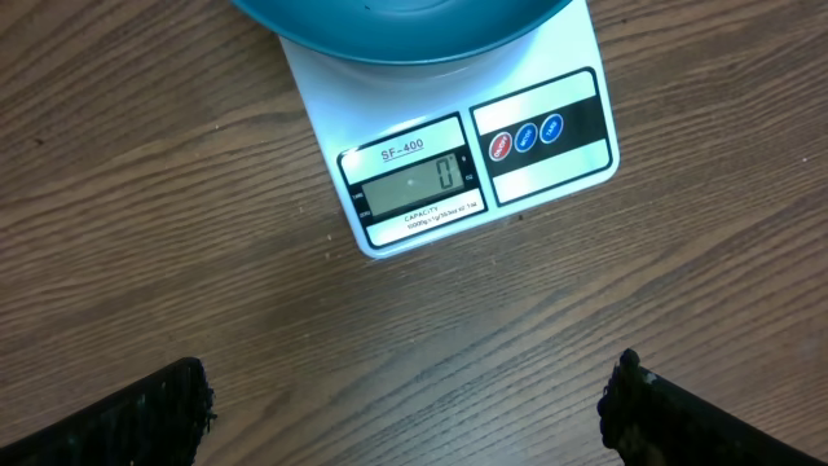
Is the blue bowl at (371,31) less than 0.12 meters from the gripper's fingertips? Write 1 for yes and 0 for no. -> 0
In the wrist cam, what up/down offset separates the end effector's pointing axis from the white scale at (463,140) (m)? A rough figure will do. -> up by 0.02
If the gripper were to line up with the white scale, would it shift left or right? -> right
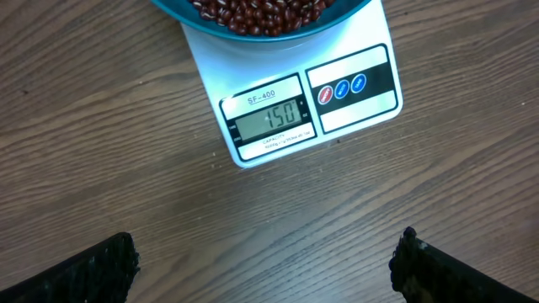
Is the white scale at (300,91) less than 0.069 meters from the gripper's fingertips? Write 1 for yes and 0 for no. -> 0
